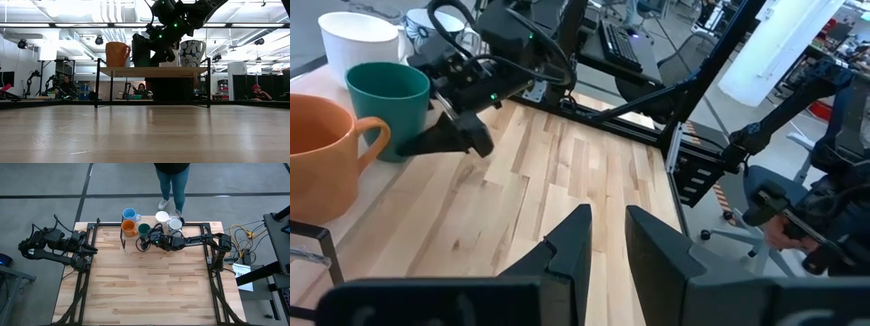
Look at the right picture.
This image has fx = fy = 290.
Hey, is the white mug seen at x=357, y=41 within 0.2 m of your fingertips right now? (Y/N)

N.

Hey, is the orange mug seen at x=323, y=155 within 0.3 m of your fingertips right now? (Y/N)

Y.

